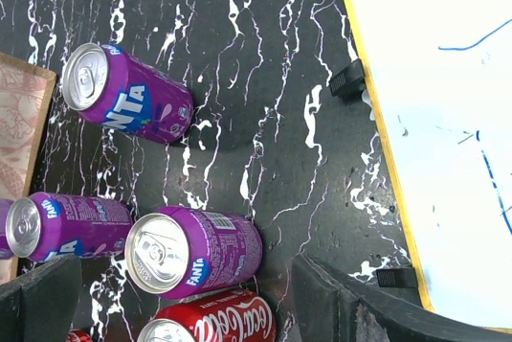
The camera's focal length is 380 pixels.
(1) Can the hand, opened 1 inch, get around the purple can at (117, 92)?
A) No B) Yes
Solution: A
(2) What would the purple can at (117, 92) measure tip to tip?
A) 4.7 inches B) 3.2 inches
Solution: A
